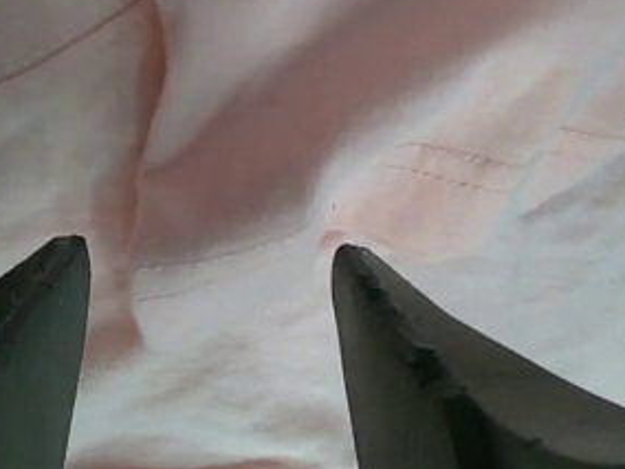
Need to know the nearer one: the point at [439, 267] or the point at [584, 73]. point at [584, 73]
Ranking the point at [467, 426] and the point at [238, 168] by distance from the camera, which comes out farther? point at [238, 168]
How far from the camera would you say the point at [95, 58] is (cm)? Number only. 15.3
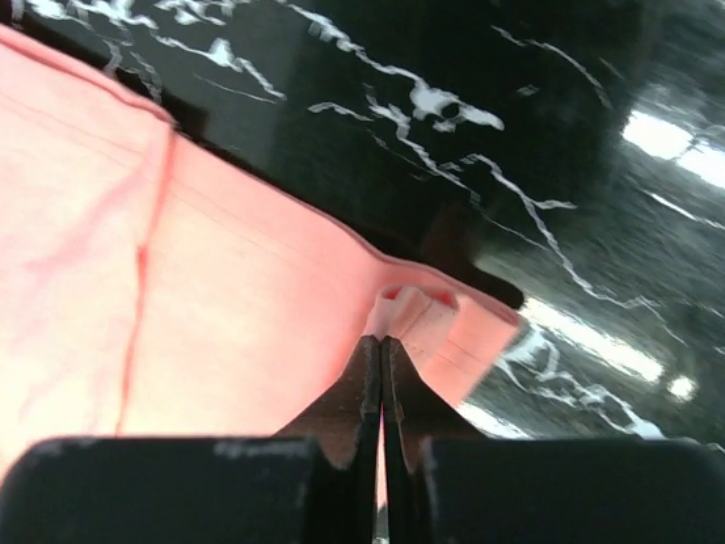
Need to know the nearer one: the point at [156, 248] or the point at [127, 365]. point at [156, 248]
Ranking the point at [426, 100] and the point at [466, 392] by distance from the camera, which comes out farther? point at [466, 392]
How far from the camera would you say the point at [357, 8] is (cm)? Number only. 14.7
